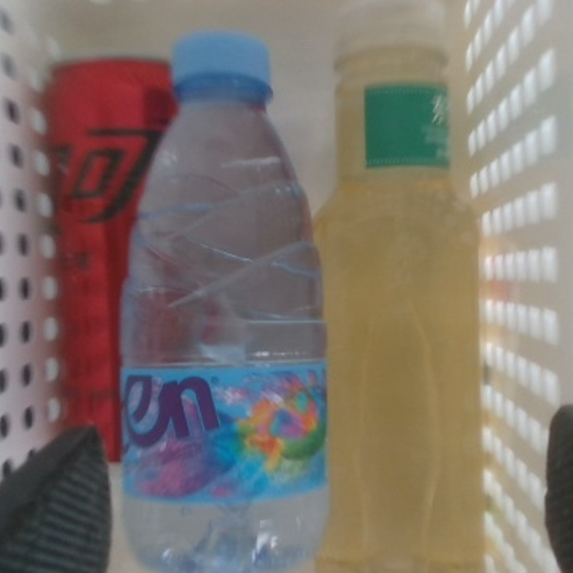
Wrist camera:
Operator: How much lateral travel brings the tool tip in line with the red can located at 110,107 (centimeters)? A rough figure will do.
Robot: left by 7 centimeters
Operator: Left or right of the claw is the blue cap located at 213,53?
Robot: left
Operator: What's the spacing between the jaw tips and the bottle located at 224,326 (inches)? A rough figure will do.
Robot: about 4 inches
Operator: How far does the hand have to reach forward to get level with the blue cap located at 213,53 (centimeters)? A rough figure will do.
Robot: about 13 centimeters
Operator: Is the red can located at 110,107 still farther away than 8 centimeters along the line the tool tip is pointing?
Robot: yes
